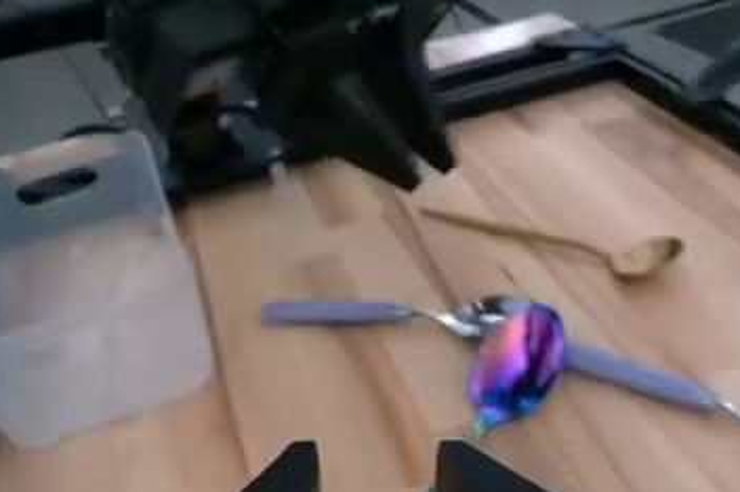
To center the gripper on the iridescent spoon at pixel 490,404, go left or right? Easy: right.
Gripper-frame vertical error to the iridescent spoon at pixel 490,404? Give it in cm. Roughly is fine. Go 9 centimeters down.
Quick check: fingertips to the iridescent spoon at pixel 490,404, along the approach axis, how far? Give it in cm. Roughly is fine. Roughly 22 centimeters.
